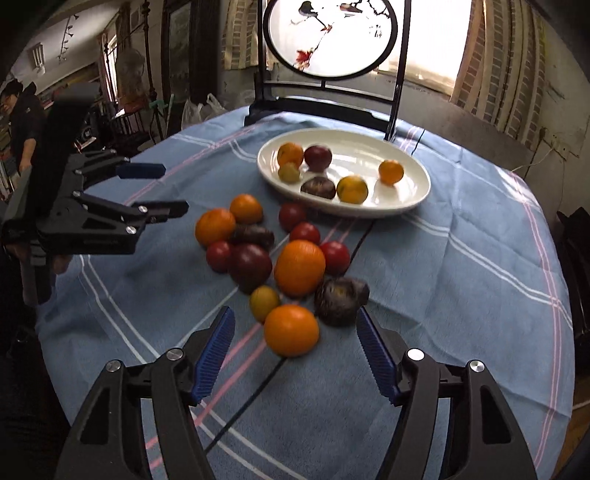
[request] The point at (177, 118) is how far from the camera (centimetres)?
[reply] around 135.7 cm
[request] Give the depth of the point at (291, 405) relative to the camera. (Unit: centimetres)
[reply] around 13.2 cm
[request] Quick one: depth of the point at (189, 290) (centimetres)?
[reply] around 19.2 cm
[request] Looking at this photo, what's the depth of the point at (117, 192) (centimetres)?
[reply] around 30.8 cm
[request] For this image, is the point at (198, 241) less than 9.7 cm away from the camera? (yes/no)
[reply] no
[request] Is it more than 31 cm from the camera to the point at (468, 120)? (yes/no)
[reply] yes
